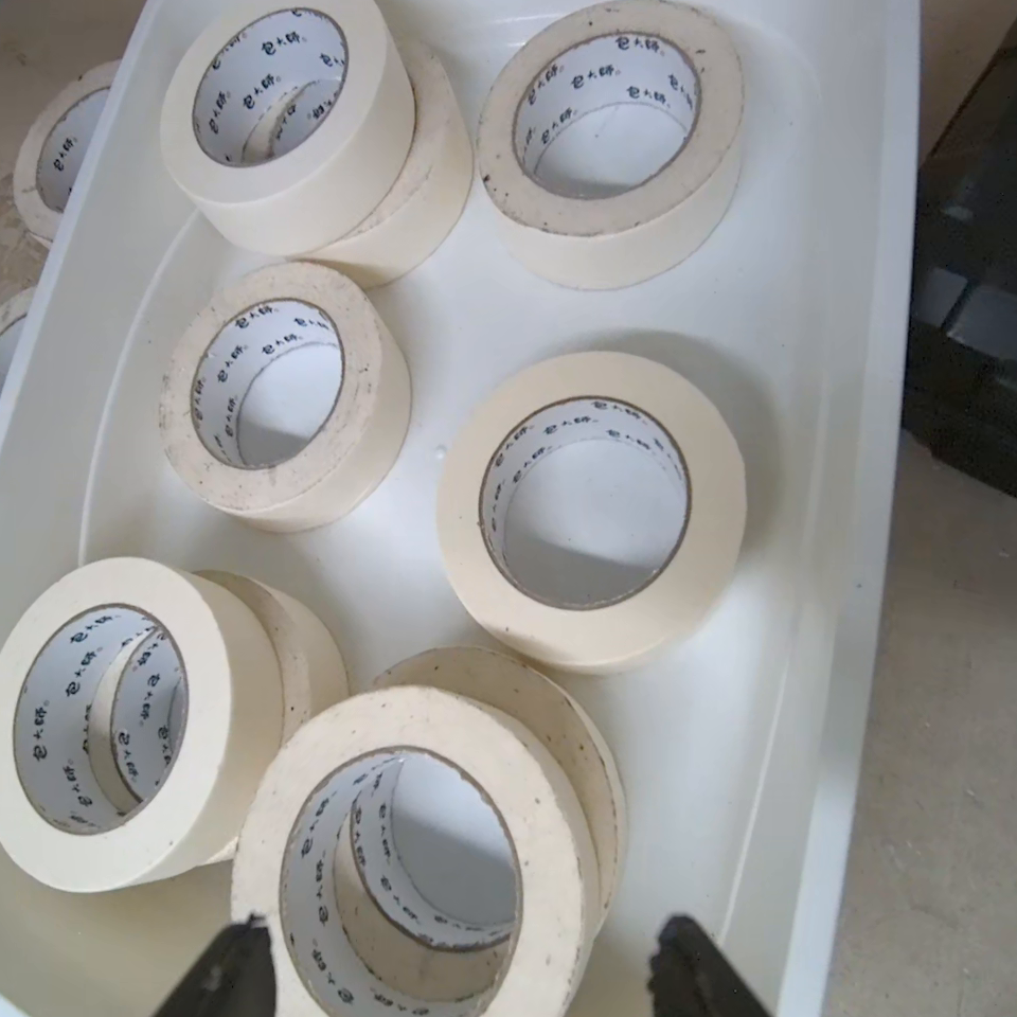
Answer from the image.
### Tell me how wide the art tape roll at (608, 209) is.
roughly 11.0 centimeters

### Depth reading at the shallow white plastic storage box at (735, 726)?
roughly 26.5 centimeters

